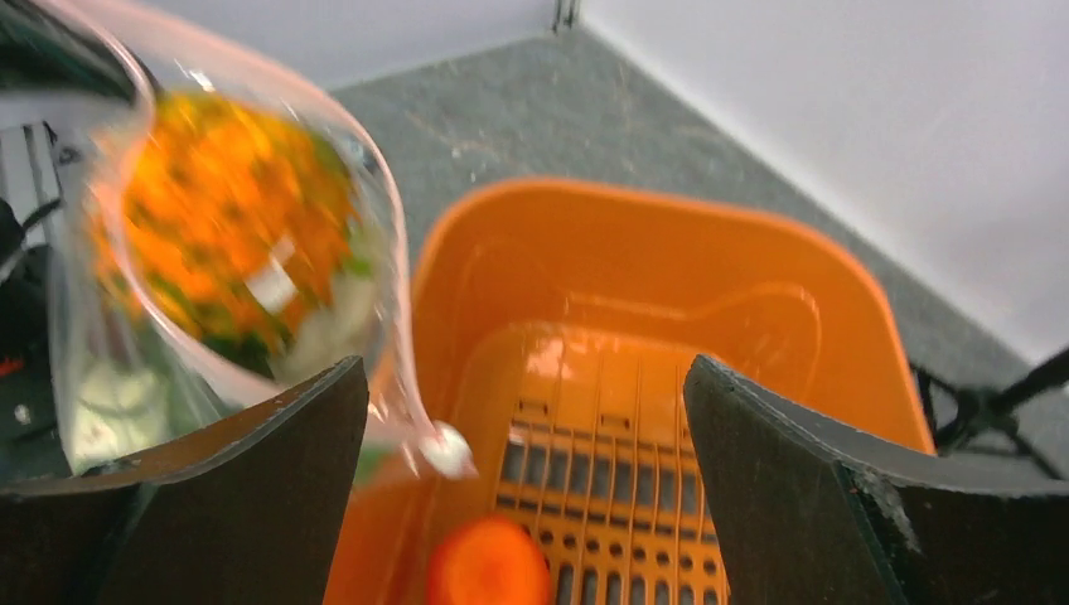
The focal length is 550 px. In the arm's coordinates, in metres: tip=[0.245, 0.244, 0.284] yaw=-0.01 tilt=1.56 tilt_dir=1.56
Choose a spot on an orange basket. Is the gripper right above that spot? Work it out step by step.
Orange basket: pixel (588, 282)
Where the gripper would land: (500, 552)
Gap right in the picture ≈ 0.059 m
Gap up in the picture ≈ 0.194 m
Picture right, in the arm's axes = (cos(yaw), sin(yaw)) = (cos(-0.01), sin(-0.01)) = (1.000, -0.010)
Picture up, in the arm's axes = (-sin(yaw), cos(yaw)) = (0.010, 1.000)
Move = gap right × picture right + gap up × picture up = 0.059 × (1.000, -0.010) + 0.194 × (0.010, 1.000) = (0.061, 0.193) m
Goal = tip + move = (0.245, 0.244) + (0.061, 0.193) = (0.306, 0.437) m
Length of the move = √(0.061² + 0.193²) = 0.202 m
Lined up (within 0.02 m)? 0.202 ≥ 0.02, so no
